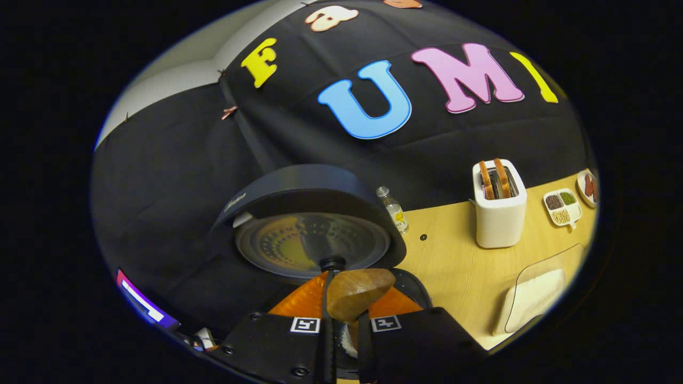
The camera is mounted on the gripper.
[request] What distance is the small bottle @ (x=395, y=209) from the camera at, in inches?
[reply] 20.6
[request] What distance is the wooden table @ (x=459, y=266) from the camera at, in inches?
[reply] 12.3
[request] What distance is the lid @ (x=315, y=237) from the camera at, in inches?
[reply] 7.2
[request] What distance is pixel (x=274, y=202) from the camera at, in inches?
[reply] 4.8
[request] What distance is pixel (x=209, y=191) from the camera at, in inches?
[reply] 29.4
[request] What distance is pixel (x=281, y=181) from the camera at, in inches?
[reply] 5.0
